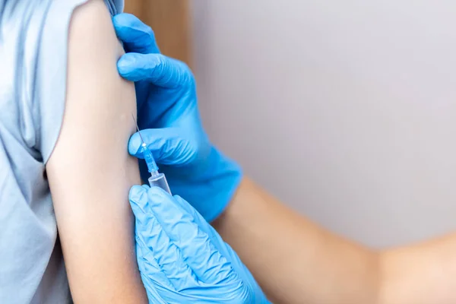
Tell me the distance from the viewpoint to the syringe seen at <152, 166>. Give it in meters. Leave out the unit.
0.451
Tell me the distance from the viewpoint to the blue latex glove seen at <172, 123>. Give it in meters. Leave out the unit.
0.510
